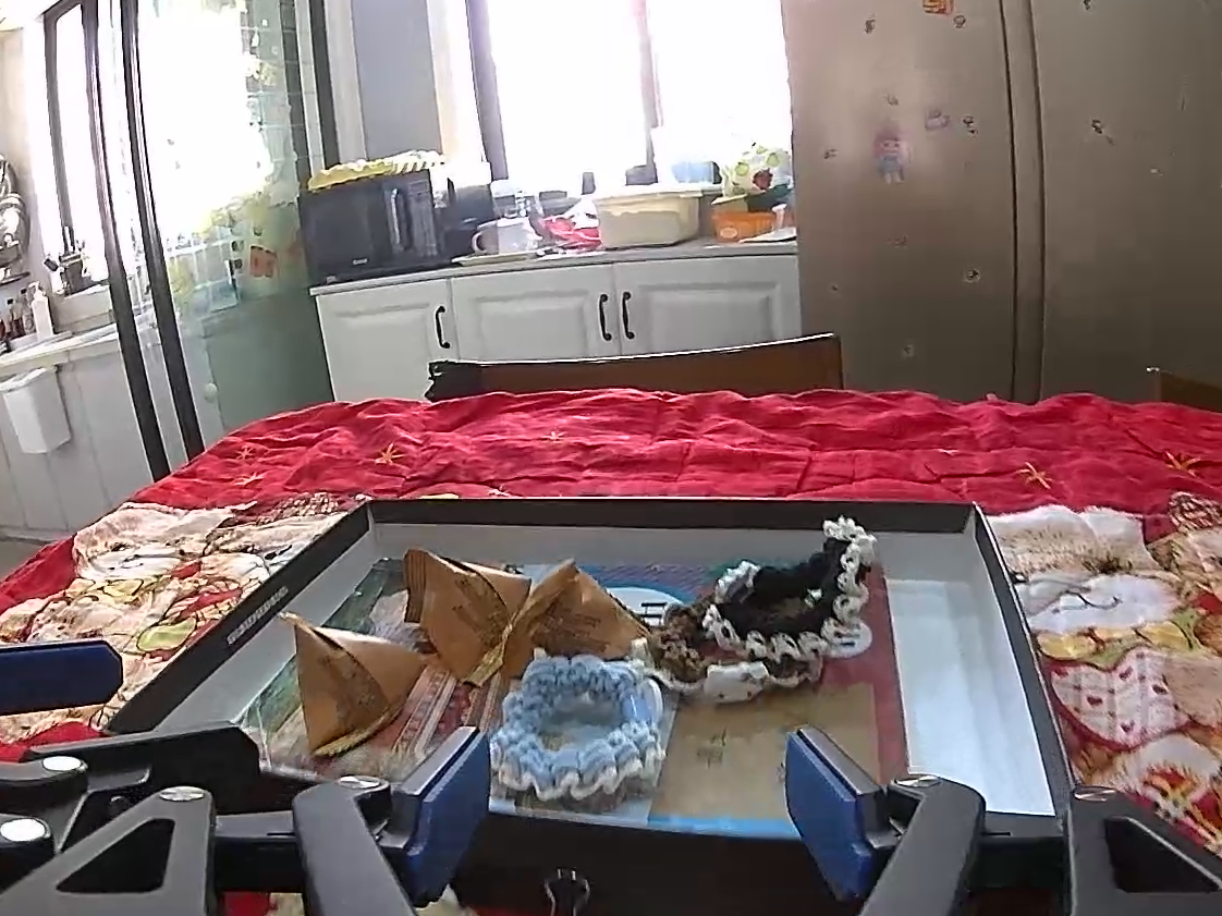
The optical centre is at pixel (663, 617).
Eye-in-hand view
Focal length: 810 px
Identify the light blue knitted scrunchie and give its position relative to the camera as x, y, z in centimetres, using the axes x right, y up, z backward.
(-2.0, -6.3, -27.0)
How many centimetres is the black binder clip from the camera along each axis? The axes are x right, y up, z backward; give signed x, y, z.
(-2.1, -9.6, -20.8)
